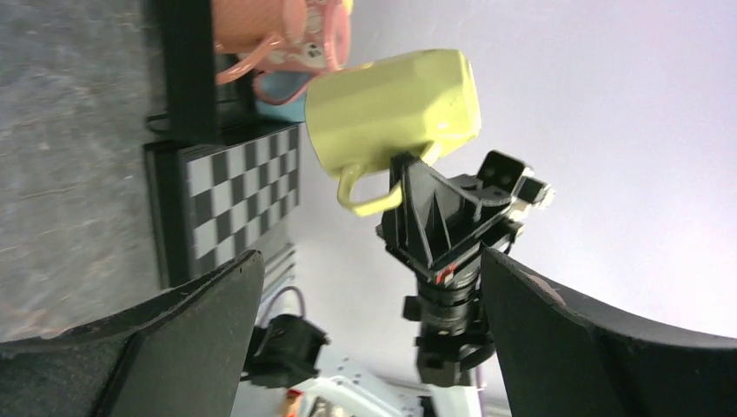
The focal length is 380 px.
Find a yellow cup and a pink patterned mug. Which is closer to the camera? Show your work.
Yellow cup: at (392, 106), depth ≈ 24.3 cm
Pink patterned mug: at (315, 56), depth ≈ 42.0 cm
Comparison: 24.3 < 42.0
Closer: yellow cup
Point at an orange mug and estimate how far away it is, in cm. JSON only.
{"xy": [256, 25], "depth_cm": 33.6}
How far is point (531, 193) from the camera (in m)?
0.344
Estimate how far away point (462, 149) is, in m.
0.705
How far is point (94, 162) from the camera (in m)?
0.302
